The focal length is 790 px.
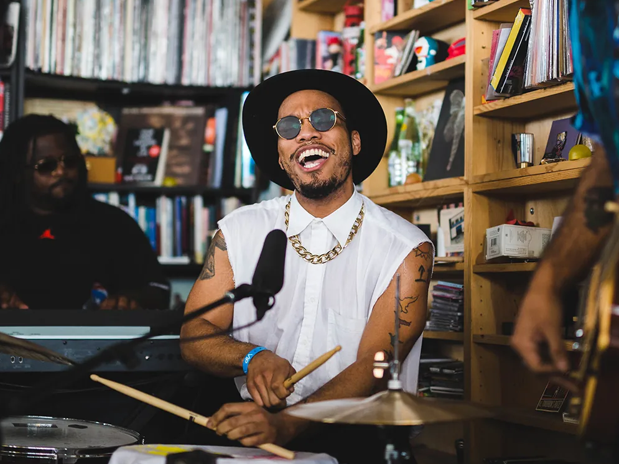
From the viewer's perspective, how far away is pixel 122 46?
3849 millimetres

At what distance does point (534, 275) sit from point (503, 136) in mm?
1683

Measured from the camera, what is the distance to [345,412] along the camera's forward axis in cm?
134

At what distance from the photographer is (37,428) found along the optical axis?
2.00 meters

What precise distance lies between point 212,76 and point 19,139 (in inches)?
40.1

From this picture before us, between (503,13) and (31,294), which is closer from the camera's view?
(503,13)

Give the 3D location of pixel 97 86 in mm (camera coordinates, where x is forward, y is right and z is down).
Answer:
(3888, -1036, -710)

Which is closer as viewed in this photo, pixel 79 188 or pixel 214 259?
pixel 214 259

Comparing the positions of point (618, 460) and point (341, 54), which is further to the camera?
point (341, 54)

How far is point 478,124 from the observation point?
278 cm

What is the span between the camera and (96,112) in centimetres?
402

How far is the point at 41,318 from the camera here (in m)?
2.41

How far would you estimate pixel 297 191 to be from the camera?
2.33 m

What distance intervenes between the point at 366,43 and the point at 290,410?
230 centimetres

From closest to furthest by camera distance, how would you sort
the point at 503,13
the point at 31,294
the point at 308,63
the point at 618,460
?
the point at 618,460
the point at 503,13
the point at 31,294
the point at 308,63

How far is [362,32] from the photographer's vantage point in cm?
350

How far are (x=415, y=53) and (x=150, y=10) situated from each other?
1.45 m

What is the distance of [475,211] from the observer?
2765 millimetres

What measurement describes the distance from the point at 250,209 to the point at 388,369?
0.74m

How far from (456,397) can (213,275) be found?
3.77 ft

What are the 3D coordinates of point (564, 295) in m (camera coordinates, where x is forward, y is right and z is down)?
(1.21, 0.39, 0.10)

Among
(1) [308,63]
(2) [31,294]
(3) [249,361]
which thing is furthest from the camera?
(1) [308,63]

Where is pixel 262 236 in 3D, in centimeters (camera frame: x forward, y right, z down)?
(233, -14, 1)
